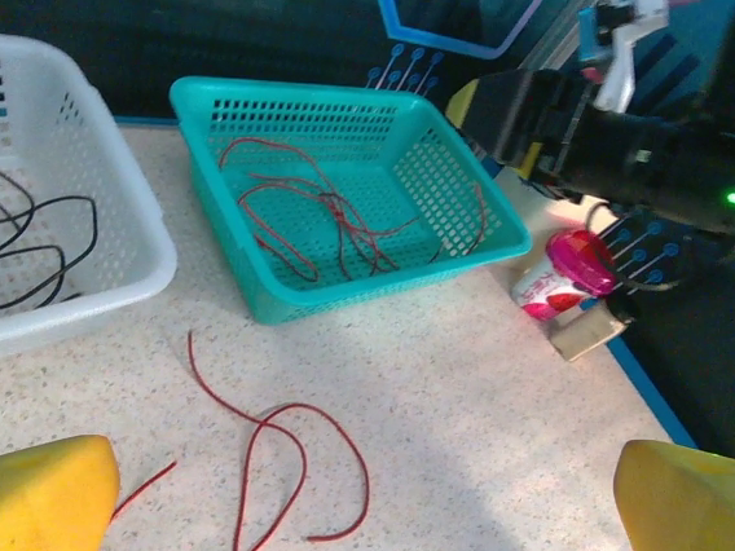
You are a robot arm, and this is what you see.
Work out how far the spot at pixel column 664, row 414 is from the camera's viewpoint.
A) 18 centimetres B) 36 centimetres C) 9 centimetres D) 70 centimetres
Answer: D
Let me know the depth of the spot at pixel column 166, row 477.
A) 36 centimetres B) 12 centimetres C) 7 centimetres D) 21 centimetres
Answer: A
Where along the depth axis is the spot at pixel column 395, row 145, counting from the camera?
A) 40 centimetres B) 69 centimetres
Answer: B
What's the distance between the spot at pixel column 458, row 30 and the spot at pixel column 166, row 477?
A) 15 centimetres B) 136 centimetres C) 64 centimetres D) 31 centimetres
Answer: C
